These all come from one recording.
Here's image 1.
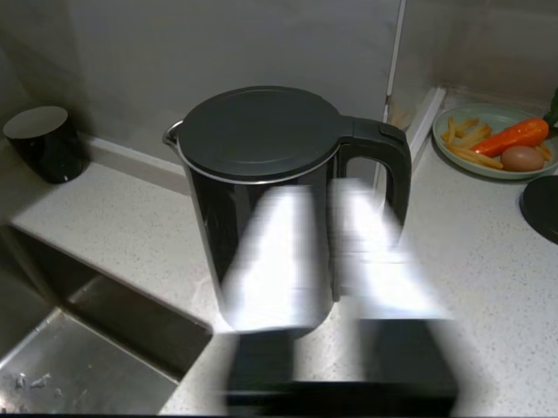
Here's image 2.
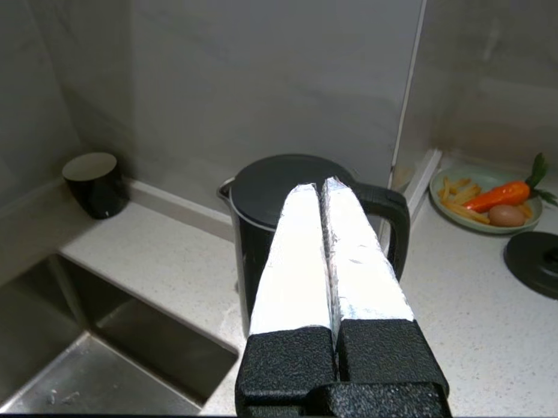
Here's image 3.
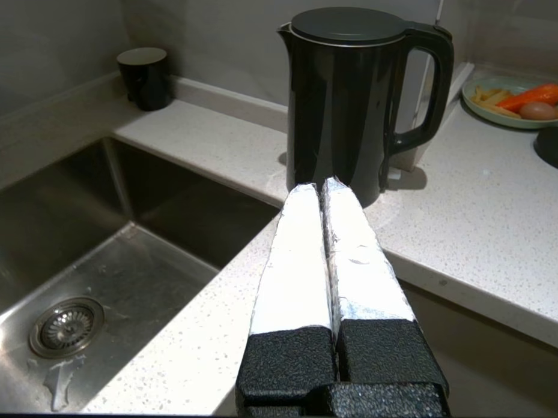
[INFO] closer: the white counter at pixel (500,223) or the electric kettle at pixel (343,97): The electric kettle
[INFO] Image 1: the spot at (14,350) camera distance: 64.8 centimeters
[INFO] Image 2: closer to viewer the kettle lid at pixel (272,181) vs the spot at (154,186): The kettle lid at pixel (272,181)
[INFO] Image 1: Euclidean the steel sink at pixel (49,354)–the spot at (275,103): 59.4 centimeters
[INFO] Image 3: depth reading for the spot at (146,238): 79.9 centimeters
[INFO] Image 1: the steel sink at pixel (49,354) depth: 64.4 centimeters
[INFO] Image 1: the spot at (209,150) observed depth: 28.7 centimeters
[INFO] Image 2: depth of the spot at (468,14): 55.3 centimeters
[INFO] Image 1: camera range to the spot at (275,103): 33.2 centimeters
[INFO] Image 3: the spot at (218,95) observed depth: 74.3 centimeters
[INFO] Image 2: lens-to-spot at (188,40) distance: 49.5 centimeters
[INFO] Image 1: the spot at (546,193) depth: 53.4 centimeters
